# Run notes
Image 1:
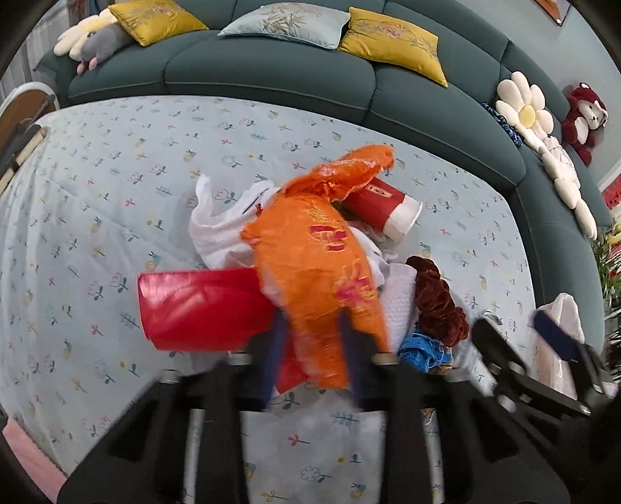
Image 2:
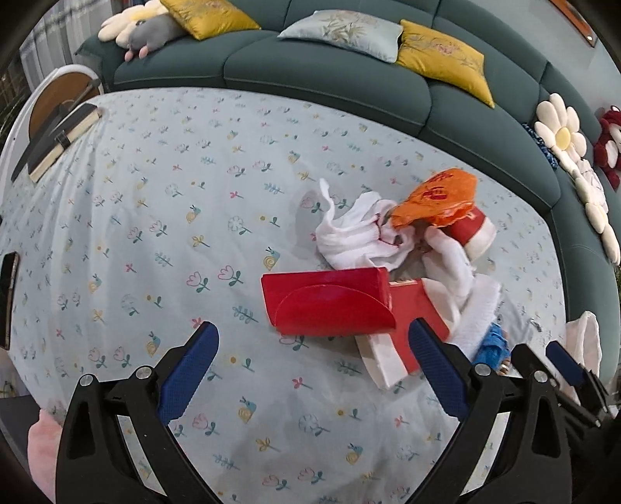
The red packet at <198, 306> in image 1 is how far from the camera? 123 mm
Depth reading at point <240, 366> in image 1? 74 mm
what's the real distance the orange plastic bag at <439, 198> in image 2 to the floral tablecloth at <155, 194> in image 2 313 mm
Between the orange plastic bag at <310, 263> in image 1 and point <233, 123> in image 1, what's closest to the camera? the orange plastic bag at <310, 263> in image 1
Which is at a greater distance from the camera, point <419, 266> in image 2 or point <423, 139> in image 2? point <423, 139> in image 2
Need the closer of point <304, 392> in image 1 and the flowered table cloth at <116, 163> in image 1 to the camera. point <304, 392> in image 1
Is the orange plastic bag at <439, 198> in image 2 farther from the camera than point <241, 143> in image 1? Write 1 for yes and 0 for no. 0
